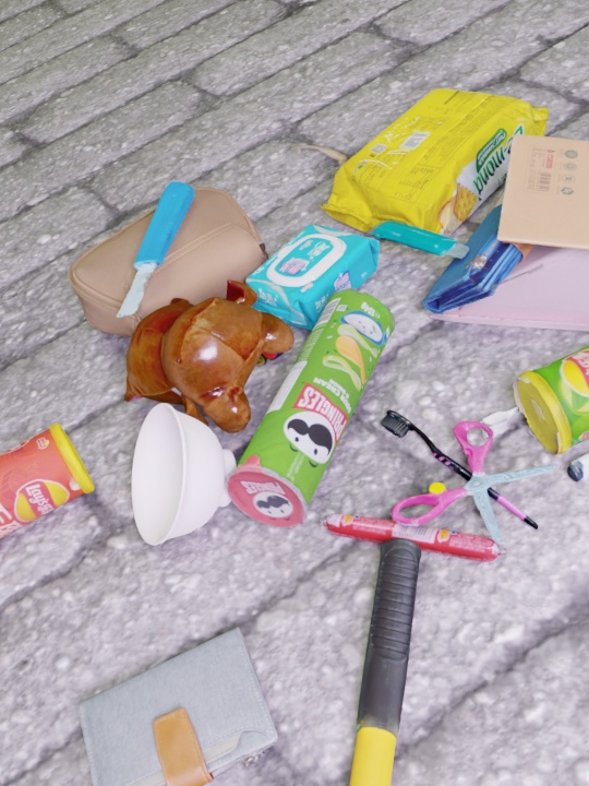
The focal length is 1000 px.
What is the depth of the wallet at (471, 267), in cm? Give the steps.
Edge pixels: (501, 207), (424, 307)
True size across the line of sight ~ 11.7 cm
Size in the image = sqrt((501 - 424)**2 + (307 - 207)**2) = 126 px
Depth = focal length * true size / size in the image = 1000 * 11.7 / 126 = 92.9 cm
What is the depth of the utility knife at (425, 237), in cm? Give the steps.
Edge pixels: (375, 227), (467, 252)
True size across the line of sight ~ 9.4 cm
Size in the image = sqrt((467 - 375)**2 + (252 - 227)**2) = 95 px
Depth = focal length * true size / size in the image = 1000 * 9.4 / 95 = 98.9 cm
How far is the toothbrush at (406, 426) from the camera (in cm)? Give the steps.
Edge pixels: (381, 419), (538, 525)
True size across the line of sight ~ 15.5 cm
Size in the image = sqrt((538 - 381)**2 + (525 - 419)**2) = 189 px
Depth = focal length * true size / size in the image = 1000 * 15.5 / 189 = 82.0 cm
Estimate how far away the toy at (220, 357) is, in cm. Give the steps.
Edge pixels: (152, 312), (283, 353)
True size across the line of sight ~ 12.6 cm
Size in the image = sqrt((283 - 152)**2 + (353 - 312)**2) = 137 px
Depth = focal length * true size / size in the image = 1000 * 12.6 / 137 = 92.0 cm
